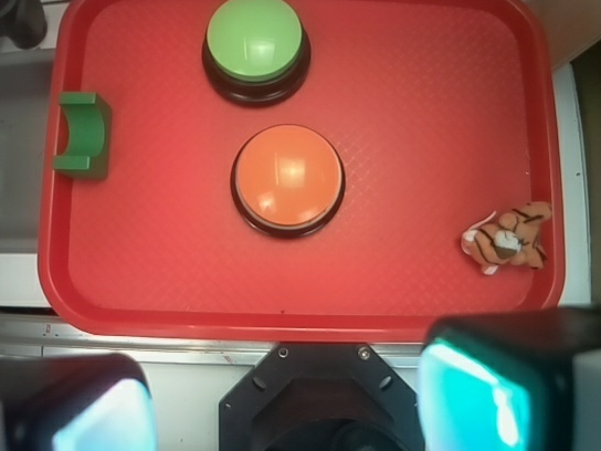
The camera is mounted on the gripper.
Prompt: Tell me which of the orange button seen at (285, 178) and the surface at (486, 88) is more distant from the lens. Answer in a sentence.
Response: My answer is the surface at (486, 88).

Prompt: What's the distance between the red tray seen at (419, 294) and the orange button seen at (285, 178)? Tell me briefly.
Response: Roughly 13.9 cm in a straight line.

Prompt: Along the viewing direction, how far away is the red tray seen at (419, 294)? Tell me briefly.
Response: Approximately 28.6 cm.

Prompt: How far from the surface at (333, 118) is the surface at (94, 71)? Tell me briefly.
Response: Close to 20.1 cm.

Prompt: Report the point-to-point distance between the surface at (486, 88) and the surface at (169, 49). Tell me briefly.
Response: 26.7 cm or so.

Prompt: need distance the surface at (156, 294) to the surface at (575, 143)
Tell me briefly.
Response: About 37.4 cm, straight-line.

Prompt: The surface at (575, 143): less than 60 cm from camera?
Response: yes

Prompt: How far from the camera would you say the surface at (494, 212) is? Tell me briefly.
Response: About 29.4 cm from the camera.

